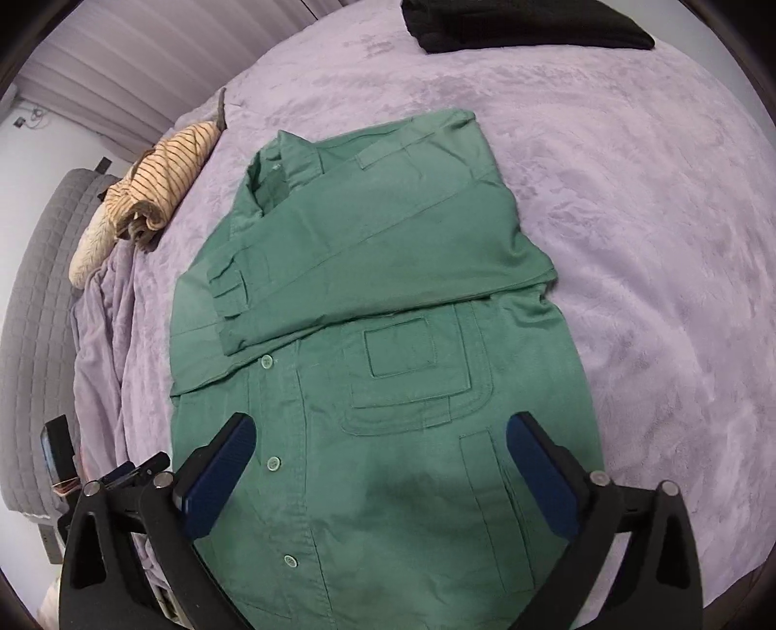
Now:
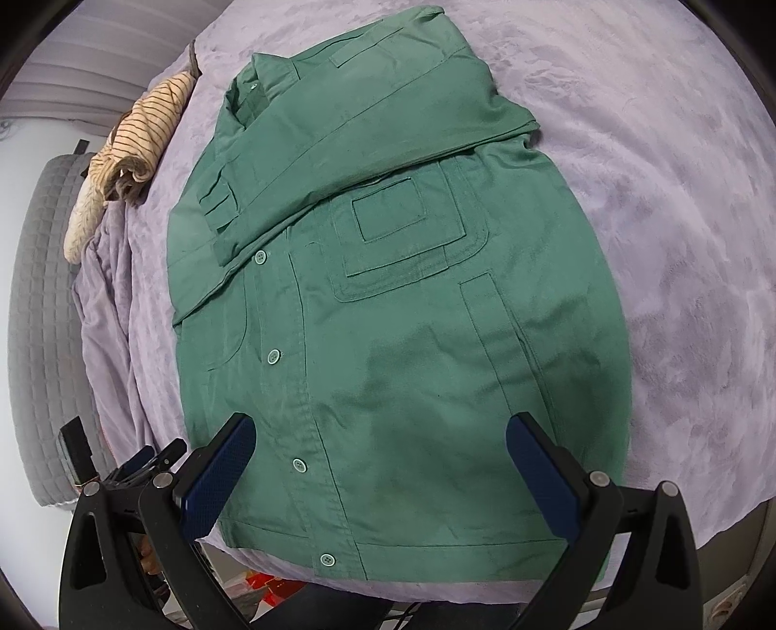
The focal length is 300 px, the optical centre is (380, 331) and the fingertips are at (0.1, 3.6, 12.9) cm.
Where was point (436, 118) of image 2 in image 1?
[456, 254]
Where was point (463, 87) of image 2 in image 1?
[488, 224]
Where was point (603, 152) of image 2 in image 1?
[613, 303]
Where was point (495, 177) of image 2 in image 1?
[506, 333]
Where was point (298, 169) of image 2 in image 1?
[311, 281]
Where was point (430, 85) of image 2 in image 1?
[454, 213]
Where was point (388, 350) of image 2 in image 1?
[386, 488]
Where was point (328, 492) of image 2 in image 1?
[316, 587]
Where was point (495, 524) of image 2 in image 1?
[469, 626]
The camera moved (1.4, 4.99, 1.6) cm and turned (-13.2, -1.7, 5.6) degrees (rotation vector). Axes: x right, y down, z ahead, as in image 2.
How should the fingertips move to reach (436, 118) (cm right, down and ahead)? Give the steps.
In image 1: (456, 254)
Lens distortion: too large to triangulate
Depth by eye: about 18.5 cm
Right of the camera: about 4.3 cm
Down from the camera: about -16.4 cm
From the fingertips = (right, down, depth) - fingertips = (4.3, -16.4, 18.5) - (0.1, 3.6, 12.9) = (4.2, -20.0, 5.6) cm
Would the fingertips close on that exact spot? no
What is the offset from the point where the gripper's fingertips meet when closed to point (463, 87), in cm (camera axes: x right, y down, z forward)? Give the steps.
In image 1: (488, 224)
Lens distortion: too large to triangulate
Depth by eye: about 16.9 cm
Right of the camera: about 6.5 cm
Down from the camera: about -19.0 cm
From the fingertips = (right, down, depth) - fingertips = (6.5, -19.0, 16.9) - (0.1, 3.6, 12.9) = (6.4, -22.6, 4.0) cm
Would the fingertips close on that exact spot? no
